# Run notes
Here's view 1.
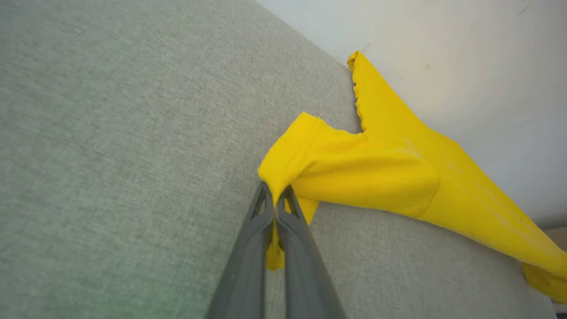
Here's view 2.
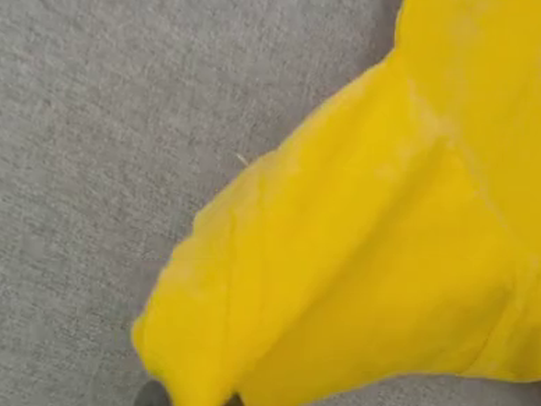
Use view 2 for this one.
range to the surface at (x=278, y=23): 213 millimeters
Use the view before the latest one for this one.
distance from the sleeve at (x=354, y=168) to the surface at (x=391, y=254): 76 millimeters
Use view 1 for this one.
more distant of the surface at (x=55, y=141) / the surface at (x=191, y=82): The surface at (x=191, y=82)
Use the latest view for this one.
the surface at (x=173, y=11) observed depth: 191 millimeters
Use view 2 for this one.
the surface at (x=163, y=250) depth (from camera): 179 millimeters
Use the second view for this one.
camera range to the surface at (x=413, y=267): 174 millimeters
